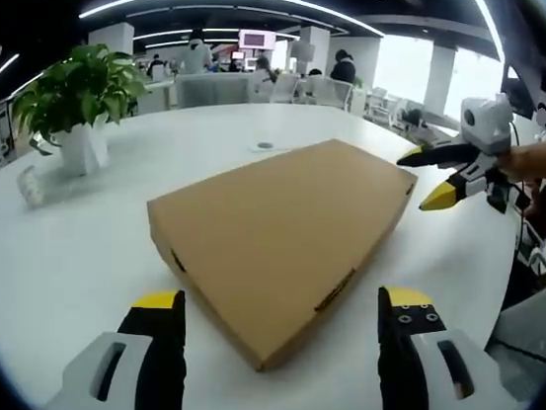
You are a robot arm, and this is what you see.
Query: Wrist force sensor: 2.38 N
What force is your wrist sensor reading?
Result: My wrist force sensor reads 2.38 N.
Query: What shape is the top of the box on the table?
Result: The top of the box is rectangular.
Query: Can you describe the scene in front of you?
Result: I'm looking across a white table in a busy open-plan office, with a closed cardboard box in the middle and a leafy plant in a white pot on the left. My two yellow-tipped gripper fingers are at the bottom of the view, and another yellow-tipped gripper reaches in from the right. People, chairs and bright windows are in the background.
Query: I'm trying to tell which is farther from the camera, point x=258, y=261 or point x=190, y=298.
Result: That would be point x=190, y=298.
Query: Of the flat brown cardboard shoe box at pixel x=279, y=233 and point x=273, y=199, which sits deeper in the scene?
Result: Point x=273, y=199 is deeper.
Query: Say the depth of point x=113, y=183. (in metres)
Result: Close to 0.333 m.
